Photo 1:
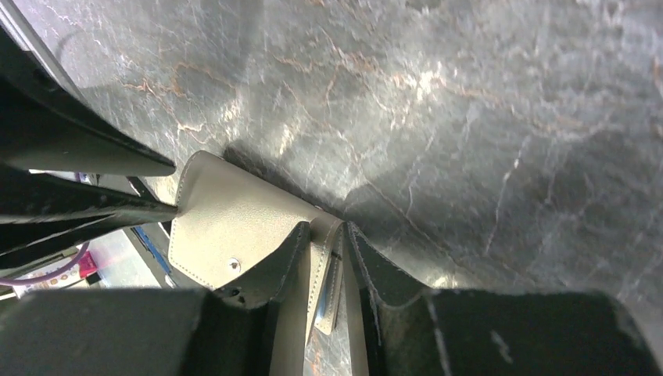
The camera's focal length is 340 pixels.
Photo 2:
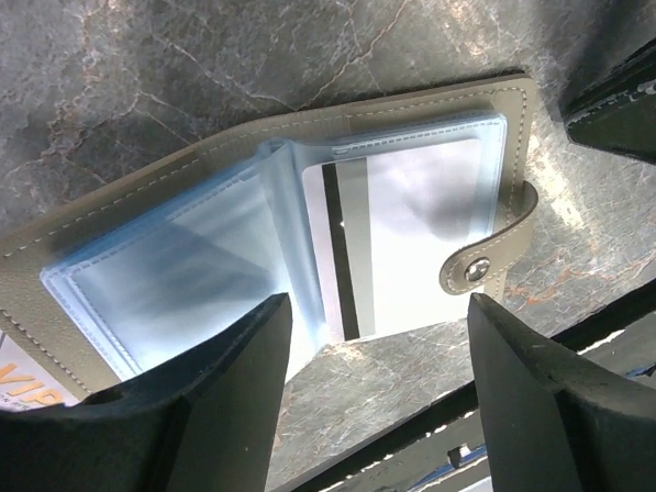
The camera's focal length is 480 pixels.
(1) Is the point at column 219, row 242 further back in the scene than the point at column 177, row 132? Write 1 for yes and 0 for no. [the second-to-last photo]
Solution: 0
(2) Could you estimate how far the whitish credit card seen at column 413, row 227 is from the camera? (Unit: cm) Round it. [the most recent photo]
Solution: 16 cm
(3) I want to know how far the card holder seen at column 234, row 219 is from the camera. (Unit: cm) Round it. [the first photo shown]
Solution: 18 cm
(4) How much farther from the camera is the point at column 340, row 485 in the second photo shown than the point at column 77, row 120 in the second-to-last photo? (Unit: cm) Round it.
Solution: 19 cm
